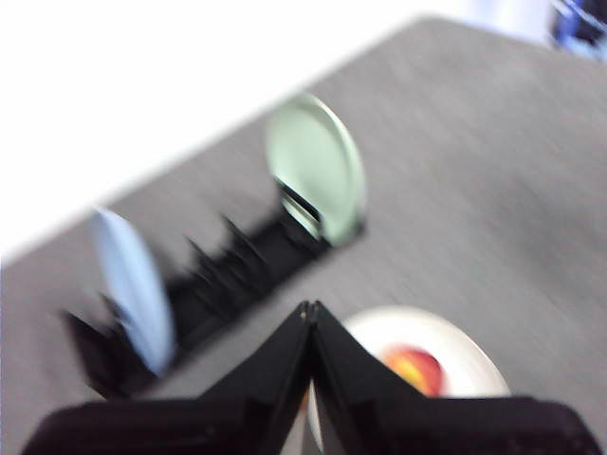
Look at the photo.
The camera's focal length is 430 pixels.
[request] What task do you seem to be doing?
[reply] I seem to be handling the red and yellow item on the white plate, either picking it up or placing it.
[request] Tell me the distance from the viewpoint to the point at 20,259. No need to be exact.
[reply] 745 millimeters
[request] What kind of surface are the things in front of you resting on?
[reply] A plain grey surface
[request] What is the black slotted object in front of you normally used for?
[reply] Holding dishes upright
